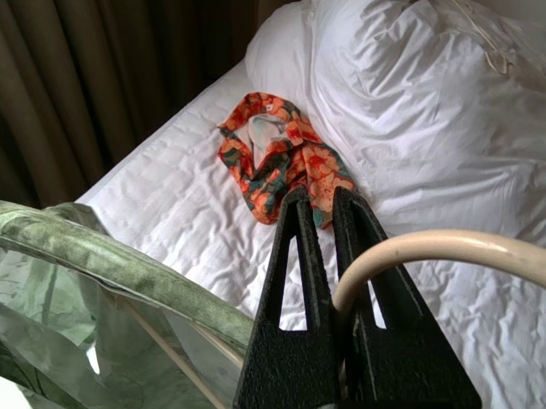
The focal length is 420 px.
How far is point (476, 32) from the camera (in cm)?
88.1
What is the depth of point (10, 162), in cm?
164.3
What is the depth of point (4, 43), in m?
1.282
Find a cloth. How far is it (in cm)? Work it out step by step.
Position in the image: (268, 132)
Edge pixels: (243, 197), (317, 135)
Size in the image = √((317 - 243)² + (197 - 135)²) = 97 px
Physical size ≈ 22.9 cm
Depth = focal length × physical size / size in the image = 420 × 22.9 / 97 = 99.2 cm
